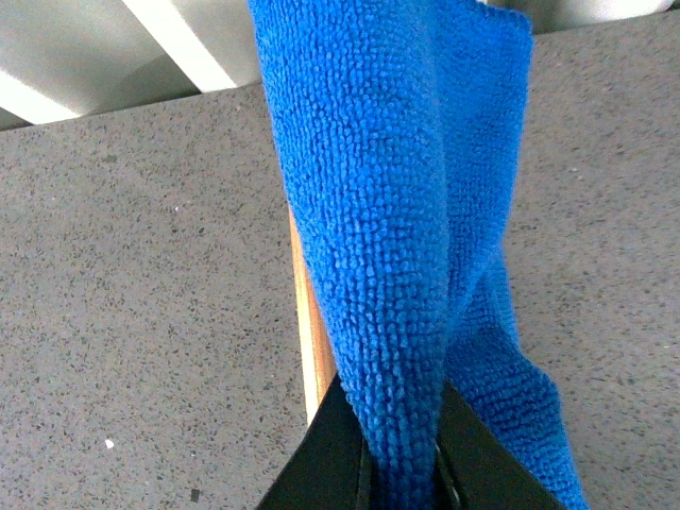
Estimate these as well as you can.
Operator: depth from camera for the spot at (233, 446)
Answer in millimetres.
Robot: 266 millimetres.
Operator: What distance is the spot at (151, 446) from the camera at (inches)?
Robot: 10.8 inches.
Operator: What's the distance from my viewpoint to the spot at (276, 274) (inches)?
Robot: 11.3 inches.
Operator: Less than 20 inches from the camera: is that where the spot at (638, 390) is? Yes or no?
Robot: Yes.
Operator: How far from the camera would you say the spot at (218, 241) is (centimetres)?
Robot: 29.8 centimetres.
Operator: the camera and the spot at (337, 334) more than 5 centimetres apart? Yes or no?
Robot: Yes.
